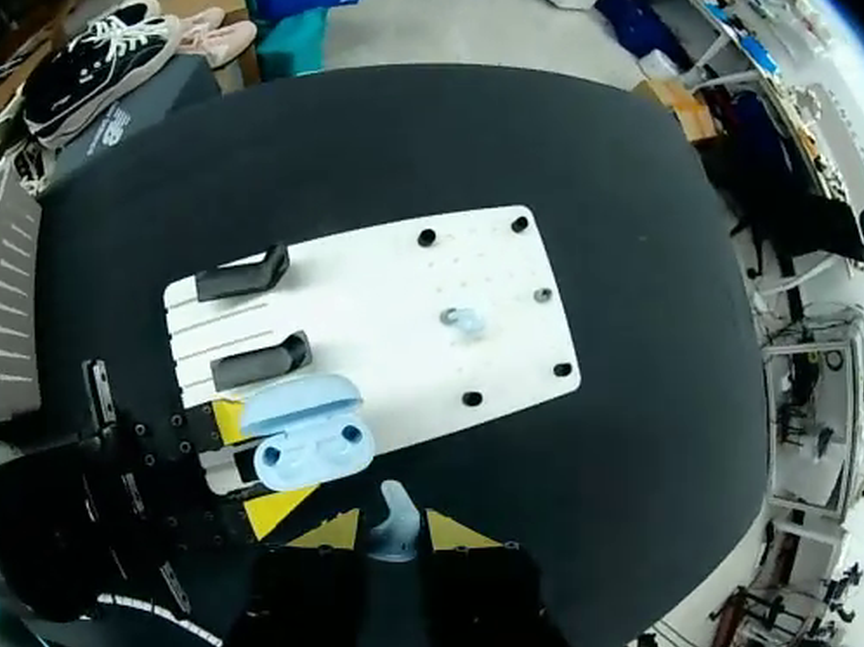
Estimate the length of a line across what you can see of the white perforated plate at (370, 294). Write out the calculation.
Real size ≈ 15.8 cm
Edge pixels: (343, 234), (396, 448)
Size in pixels = sqrt((396 - 343)^2 + (448 - 234)^2) = 220 px
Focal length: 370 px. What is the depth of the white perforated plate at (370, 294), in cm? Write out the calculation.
Depth = focal length * real size / size in pixels = 370 * 15.8 / 220 = 26.6 cm
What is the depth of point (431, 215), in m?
0.266
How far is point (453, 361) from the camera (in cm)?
25.8
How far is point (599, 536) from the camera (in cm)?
28.6
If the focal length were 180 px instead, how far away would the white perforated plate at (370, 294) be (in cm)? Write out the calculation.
Depth = focal length * real size / size in pixels = 180 * 15.8 / 220 = 12.9 cm
